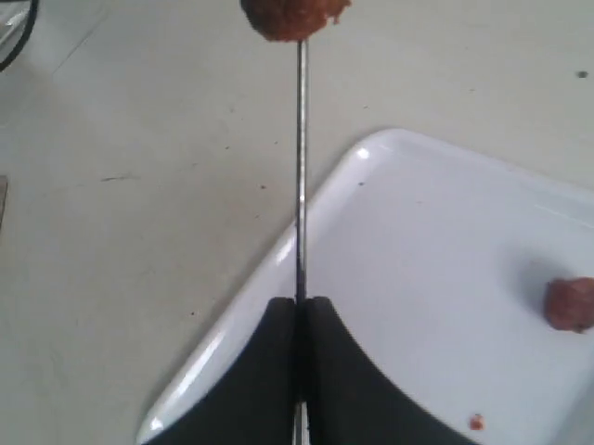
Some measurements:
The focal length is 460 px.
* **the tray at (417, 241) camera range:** 9.6 inches
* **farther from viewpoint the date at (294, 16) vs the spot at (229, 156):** The spot at (229, 156)
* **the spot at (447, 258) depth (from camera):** 9.1 inches
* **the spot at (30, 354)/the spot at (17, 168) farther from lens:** The spot at (17, 168)
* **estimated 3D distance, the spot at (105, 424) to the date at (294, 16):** 11.9 inches
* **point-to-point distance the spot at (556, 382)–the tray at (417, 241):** 3.5 inches
